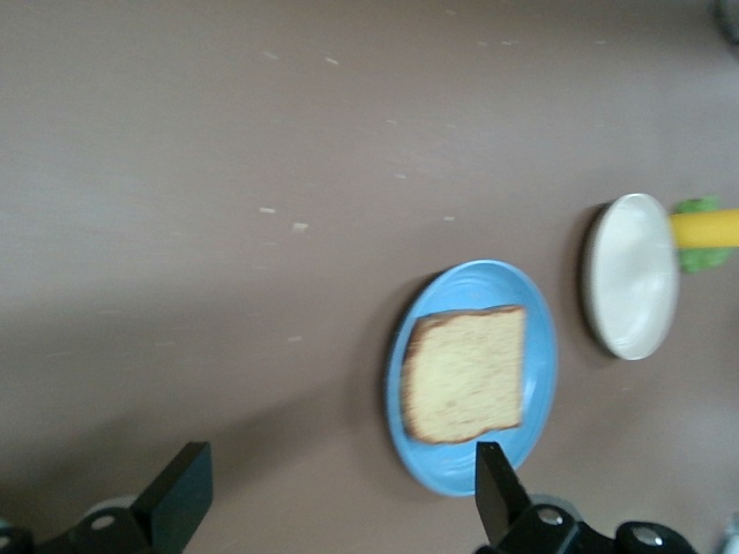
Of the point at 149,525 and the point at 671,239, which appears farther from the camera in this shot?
the point at 671,239

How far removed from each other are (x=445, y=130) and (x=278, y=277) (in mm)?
201

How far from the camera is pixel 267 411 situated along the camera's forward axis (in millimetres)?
292

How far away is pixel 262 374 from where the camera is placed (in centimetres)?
28.9

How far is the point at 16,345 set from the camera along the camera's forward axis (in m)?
0.212

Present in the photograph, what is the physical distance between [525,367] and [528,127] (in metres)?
0.245

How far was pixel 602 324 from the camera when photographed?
53.7 cm

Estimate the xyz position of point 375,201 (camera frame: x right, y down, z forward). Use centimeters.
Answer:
(0.2, -6.2, 34.3)

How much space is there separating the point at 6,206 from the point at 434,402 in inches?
11.50

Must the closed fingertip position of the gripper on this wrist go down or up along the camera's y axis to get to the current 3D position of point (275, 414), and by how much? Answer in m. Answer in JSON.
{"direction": "down", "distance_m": 0.026}

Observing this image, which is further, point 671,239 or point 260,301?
point 671,239

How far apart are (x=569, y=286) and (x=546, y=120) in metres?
0.188

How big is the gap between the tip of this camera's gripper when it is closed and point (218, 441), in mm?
142

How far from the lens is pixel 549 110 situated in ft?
1.585

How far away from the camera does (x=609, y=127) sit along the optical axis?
56.9cm

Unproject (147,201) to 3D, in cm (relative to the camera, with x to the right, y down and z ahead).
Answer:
(-12.5, -4.5, 24.6)

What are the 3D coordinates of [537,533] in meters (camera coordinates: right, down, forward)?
(0.036, 0.055, 0.098)

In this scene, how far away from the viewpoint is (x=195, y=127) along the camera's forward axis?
0.261 m

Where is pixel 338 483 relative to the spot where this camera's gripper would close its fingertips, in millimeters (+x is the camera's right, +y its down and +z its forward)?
(-15, 85, 162)

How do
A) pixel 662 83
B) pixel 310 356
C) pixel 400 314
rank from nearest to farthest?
pixel 310 356 → pixel 400 314 → pixel 662 83

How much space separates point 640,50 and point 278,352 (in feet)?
2.145

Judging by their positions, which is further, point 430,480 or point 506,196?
point 506,196

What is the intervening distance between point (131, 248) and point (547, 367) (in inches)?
14.81

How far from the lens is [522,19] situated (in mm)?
454

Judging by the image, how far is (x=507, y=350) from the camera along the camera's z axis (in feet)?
1.295

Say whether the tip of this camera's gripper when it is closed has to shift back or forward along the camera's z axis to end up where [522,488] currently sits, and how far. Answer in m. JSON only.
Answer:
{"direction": "back", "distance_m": 0.047}

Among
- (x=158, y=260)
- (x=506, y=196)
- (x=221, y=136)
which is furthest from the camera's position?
(x=506, y=196)
